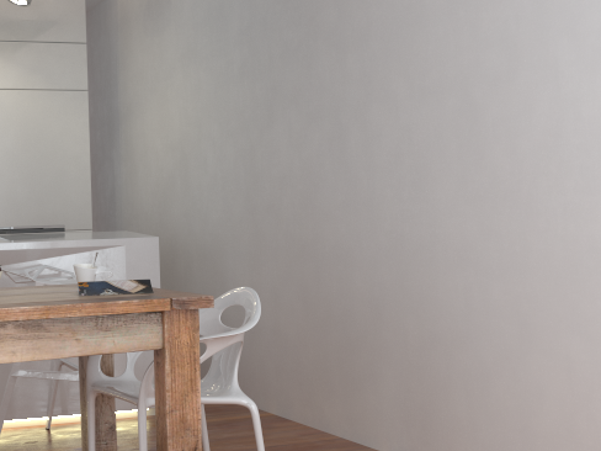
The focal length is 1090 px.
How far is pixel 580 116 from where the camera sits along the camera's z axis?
11.0 ft

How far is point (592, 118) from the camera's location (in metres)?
3.32

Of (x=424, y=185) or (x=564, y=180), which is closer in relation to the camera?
(x=564, y=180)

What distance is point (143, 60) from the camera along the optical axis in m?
6.81

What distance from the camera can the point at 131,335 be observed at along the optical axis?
2.95 metres

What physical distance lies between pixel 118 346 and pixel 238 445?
177 centimetres

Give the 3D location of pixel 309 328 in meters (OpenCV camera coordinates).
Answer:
(0.04, 0.46, 4.94)

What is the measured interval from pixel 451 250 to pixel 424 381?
0.53 m

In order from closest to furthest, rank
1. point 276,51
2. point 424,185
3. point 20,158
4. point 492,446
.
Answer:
point 492,446, point 424,185, point 276,51, point 20,158

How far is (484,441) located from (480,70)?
4.14 ft

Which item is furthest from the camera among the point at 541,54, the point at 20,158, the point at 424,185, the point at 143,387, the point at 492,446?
the point at 20,158

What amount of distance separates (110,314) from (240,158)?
2691 mm

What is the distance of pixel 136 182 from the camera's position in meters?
7.02

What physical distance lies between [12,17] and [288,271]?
9.54 feet

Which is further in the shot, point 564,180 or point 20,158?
point 20,158

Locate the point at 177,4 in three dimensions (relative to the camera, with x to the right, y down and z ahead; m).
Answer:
(-0.71, -1.28, 6.25)

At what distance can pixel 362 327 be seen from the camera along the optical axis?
14.9 feet

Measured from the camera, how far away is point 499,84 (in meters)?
3.69

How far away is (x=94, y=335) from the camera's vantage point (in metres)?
2.90

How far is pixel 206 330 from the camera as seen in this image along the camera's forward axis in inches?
148

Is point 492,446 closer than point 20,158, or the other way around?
point 492,446

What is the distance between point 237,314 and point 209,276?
392mm

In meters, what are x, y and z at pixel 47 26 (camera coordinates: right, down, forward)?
(-1.63, -1.29, 6.92)
